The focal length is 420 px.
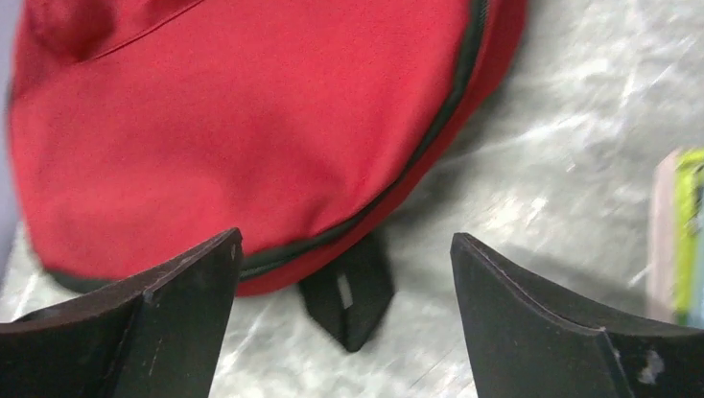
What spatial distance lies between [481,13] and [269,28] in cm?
12.0

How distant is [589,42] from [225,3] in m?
0.197

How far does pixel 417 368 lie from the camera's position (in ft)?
0.655

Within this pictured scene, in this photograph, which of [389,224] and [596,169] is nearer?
[596,169]

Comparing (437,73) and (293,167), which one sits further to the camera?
(293,167)

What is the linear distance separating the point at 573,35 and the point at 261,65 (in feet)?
0.500

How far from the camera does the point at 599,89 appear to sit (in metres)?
0.173

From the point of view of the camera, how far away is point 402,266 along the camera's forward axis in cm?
21.0

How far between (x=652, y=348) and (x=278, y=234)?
14.5cm

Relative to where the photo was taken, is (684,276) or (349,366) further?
(349,366)

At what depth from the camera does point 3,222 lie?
457 millimetres

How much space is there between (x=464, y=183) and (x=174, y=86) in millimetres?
172

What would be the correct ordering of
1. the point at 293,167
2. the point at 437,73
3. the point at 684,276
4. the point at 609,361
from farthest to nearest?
the point at 293,167 > the point at 437,73 > the point at 684,276 > the point at 609,361

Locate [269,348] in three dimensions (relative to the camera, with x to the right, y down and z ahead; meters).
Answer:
(-0.048, 0.087, 0.245)

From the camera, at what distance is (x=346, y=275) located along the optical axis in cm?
22.1

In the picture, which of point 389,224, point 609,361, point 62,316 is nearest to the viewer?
point 609,361

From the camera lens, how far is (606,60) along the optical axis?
0.566 feet

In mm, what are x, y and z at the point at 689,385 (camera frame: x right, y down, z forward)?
(37, 20, 45)

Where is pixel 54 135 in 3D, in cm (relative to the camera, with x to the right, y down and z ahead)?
(-17.2, -3.7, 24.1)

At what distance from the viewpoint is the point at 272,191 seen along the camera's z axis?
184mm

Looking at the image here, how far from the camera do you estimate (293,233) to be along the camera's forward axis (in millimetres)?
175

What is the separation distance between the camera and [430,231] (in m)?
0.204

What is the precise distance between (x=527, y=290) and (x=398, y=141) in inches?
3.44
